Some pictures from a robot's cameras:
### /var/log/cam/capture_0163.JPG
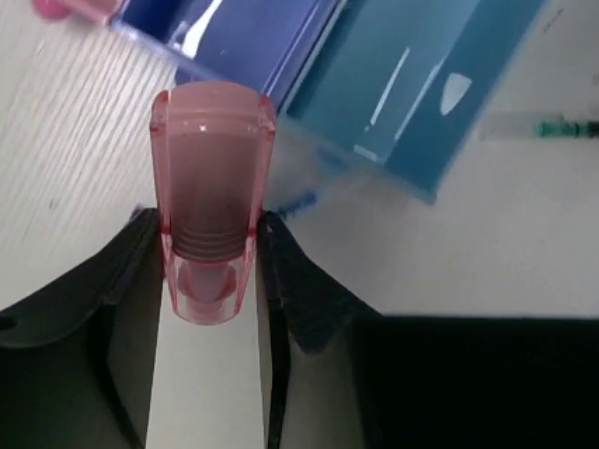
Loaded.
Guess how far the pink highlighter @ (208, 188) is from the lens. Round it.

Maybe 13 centimeters.

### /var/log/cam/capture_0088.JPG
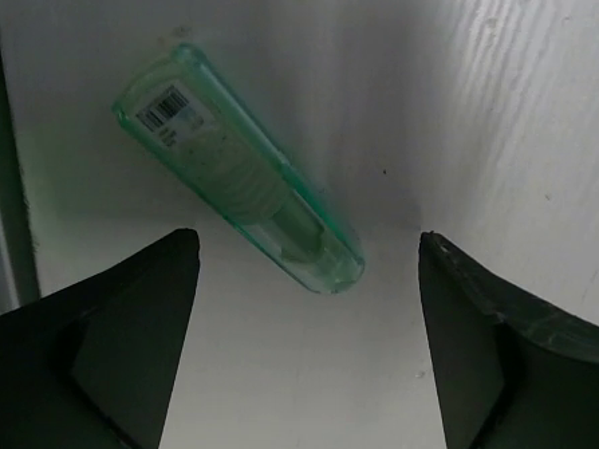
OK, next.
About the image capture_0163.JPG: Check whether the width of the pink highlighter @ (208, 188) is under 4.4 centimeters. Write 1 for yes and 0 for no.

1

